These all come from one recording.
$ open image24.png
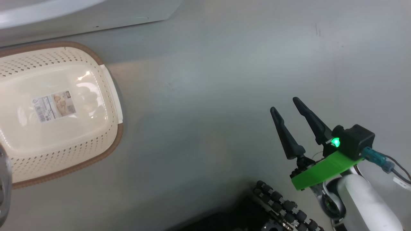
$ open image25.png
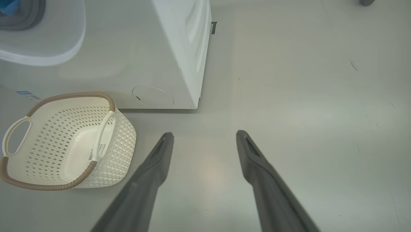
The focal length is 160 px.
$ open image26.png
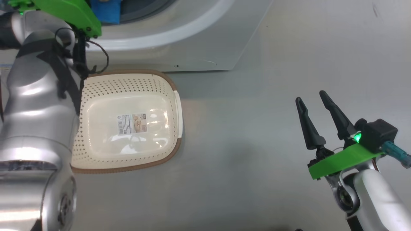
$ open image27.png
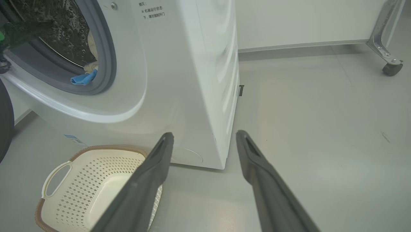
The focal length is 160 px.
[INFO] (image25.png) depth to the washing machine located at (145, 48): 26.4 cm
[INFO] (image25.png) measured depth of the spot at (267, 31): 55.9 cm
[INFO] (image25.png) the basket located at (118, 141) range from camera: 35.7 cm
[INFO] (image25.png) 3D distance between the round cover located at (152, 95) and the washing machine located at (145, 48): 15.0 cm
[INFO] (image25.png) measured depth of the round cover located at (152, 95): 39.6 cm
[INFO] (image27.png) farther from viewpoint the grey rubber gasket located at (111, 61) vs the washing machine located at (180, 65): The grey rubber gasket
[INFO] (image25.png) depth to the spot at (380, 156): 31.9 cm
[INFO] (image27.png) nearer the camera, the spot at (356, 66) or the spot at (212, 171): The spot at (212, 171)
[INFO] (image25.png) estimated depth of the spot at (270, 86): 45.5 cm
